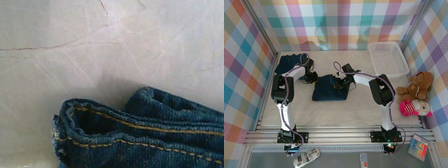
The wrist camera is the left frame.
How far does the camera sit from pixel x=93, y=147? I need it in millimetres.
79 mm

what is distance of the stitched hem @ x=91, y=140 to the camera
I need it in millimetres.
79 mm

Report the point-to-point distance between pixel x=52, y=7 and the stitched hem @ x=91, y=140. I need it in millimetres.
51 mm

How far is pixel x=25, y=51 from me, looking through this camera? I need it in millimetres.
82 mm

